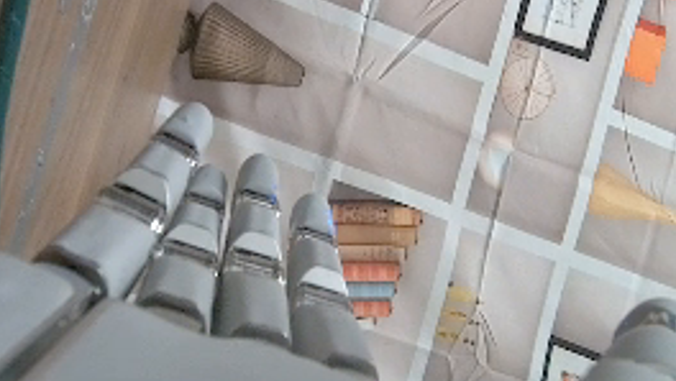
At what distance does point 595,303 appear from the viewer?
0.672 metres

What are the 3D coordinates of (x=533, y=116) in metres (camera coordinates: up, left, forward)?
(0.077, -0.220, 0.659)

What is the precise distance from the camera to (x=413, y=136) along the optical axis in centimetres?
63.5

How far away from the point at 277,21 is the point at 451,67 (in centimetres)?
19.8

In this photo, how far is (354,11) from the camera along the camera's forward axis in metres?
0.626

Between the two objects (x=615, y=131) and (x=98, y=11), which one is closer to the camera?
(x=98, y=11)

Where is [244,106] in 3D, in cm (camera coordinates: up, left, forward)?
(8.3, 10.1, 60.4)

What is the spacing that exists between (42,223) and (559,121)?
0.548 m

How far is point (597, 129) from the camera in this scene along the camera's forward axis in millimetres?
672

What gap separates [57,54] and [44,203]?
0.089m

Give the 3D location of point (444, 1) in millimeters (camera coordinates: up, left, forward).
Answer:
(194, -116, 643)

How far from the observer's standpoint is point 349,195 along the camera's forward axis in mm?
622

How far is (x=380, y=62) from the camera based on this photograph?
629 millimetres

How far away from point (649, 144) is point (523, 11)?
8.15 inches

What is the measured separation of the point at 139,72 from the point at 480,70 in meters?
0.371

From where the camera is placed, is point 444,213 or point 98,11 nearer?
point 98,11

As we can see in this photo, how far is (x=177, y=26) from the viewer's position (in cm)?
57.6

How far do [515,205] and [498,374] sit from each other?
0.179 m

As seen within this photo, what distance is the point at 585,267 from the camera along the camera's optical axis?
2.196 ft

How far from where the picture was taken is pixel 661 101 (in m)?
0.685
